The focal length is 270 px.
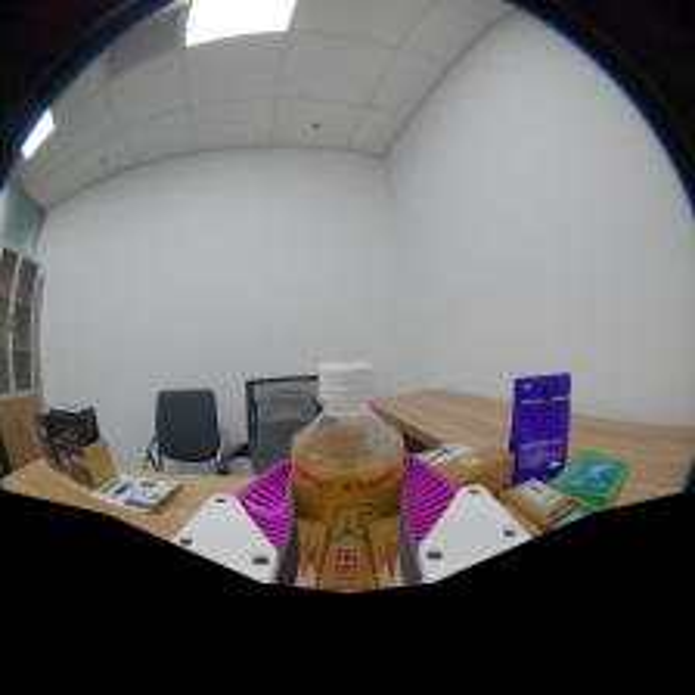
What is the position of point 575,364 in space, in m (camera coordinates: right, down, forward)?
(0.688, 0.057, 0.601)

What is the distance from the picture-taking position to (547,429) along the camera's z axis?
0.356m

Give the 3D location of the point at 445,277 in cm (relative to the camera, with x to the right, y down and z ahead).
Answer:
(49.2, -35.0, 130.0)

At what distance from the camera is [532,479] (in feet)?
1.056

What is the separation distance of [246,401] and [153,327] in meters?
0.841

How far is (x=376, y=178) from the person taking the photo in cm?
179.9

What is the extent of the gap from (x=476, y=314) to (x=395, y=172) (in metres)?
1.312

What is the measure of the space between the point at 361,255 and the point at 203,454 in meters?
1.542

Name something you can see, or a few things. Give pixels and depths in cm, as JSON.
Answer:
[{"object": "purple box", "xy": [541, 423], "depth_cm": 36.5}, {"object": "table", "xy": [466, 417], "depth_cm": 83.7}]

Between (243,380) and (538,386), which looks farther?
(243,380)

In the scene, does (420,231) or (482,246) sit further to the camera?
(420,231)

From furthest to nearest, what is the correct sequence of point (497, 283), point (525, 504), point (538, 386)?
point (497, 283)
point (538, 386)
point (525, 504)

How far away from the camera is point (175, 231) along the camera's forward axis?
1.389 meters

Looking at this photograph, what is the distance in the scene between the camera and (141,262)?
1317mm

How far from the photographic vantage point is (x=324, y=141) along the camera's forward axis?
1.609 meters

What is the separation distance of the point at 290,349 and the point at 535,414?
139.4 centimetres

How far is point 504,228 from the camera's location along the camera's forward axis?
84.7 centimetres

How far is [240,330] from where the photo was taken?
151.1 centimetres
